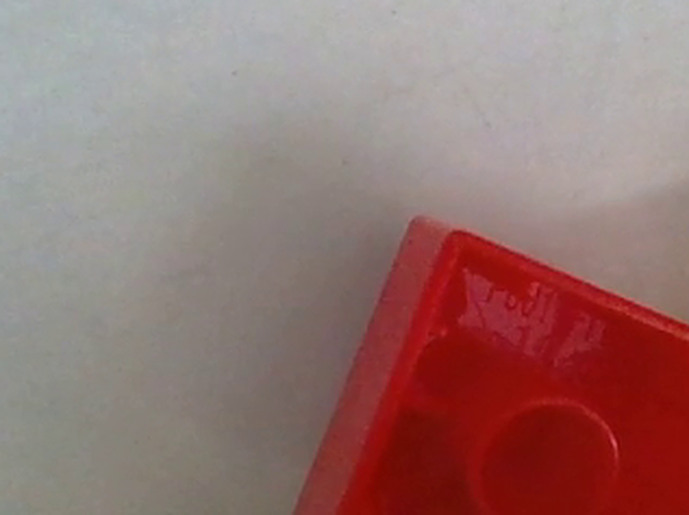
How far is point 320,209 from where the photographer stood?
0.088m

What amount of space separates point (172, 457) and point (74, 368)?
1.3 centimetres

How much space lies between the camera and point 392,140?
88mm

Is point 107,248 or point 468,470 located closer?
point 468,470

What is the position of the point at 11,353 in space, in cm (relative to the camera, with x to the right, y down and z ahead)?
(-3.3, 1.0, 8.7)

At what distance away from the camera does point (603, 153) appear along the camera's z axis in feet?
0.296

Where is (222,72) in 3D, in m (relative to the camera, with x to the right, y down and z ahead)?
(-0.012, -0.018, 0.087)

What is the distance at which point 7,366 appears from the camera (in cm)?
8.7

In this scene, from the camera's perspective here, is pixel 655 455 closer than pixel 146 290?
Yes

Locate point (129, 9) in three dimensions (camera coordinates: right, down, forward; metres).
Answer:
(-0.020, -0.023, 0.085)

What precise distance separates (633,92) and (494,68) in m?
0.015

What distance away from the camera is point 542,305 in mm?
66

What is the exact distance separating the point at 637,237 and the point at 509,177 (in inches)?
0.63

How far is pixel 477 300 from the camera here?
0.066 meters

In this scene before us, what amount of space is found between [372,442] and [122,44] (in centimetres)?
4.6

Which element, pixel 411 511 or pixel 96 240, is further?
pixel 96 240

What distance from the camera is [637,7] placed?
0.089 meters

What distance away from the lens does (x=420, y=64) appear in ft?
0.289

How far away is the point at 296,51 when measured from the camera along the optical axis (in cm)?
8.7
